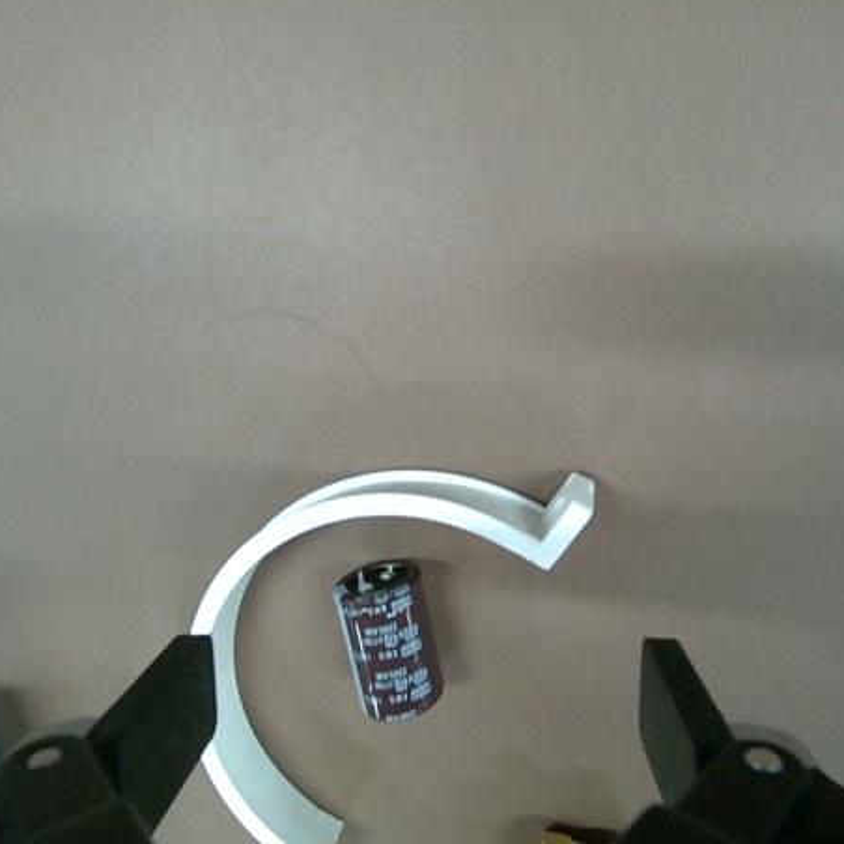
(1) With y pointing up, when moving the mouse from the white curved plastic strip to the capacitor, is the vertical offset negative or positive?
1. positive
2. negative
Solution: 1
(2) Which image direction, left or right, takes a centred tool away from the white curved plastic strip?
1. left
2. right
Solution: 2
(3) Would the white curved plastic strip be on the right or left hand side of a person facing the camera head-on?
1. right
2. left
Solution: 1
